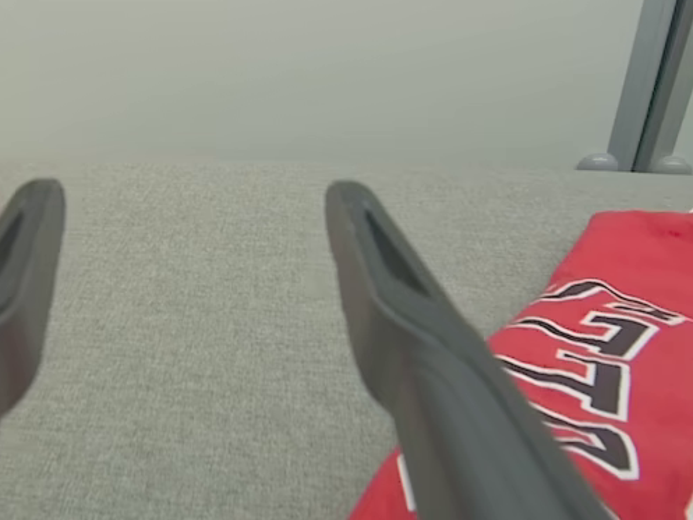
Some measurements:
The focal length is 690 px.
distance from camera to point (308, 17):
0.675 m
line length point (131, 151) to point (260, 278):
0.495 m
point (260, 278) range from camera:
0.333 m
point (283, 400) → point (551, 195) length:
0.230 m
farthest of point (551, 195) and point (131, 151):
point (131, 151)
